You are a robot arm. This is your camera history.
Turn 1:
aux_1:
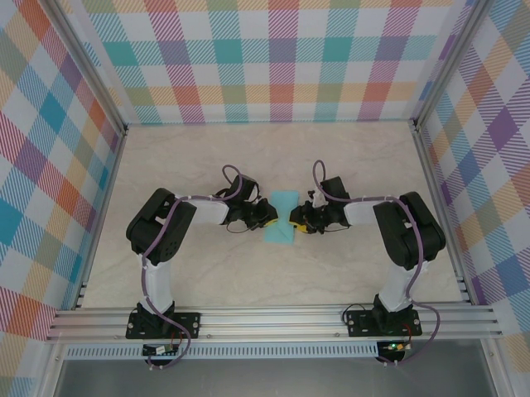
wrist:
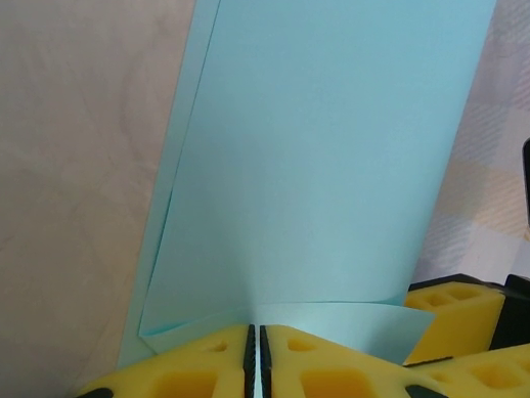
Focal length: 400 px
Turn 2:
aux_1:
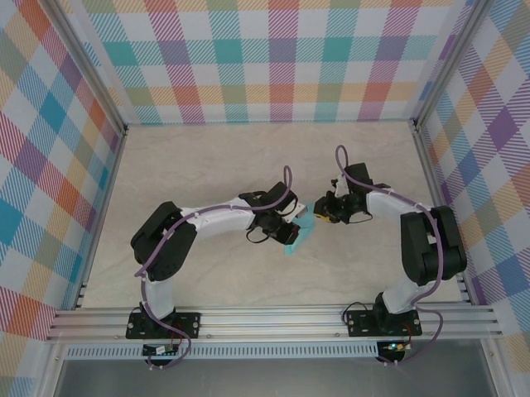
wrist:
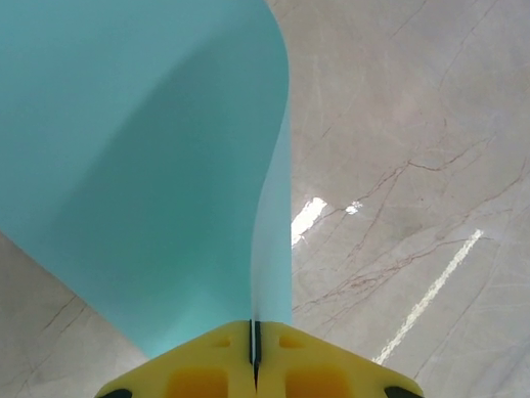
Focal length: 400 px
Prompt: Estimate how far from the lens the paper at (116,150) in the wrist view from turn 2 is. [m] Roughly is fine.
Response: 0.11 m

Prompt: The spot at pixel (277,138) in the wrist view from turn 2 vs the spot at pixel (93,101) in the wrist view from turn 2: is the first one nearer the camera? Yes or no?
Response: no

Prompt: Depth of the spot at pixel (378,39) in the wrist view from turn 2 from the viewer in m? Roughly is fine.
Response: 0.14 m

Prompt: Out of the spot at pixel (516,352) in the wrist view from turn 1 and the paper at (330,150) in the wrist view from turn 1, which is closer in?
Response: the paper at (330,150) in the wrist view from turn 1

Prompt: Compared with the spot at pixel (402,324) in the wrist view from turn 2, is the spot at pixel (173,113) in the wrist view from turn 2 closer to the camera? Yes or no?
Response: yes

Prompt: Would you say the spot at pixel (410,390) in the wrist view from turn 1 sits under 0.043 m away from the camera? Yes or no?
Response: no

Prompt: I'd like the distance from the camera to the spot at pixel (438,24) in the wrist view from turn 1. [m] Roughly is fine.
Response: 0.11 m

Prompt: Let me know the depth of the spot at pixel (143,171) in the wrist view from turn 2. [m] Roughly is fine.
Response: 0.11 m

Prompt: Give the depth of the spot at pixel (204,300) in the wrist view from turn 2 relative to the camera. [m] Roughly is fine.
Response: 0.13 m

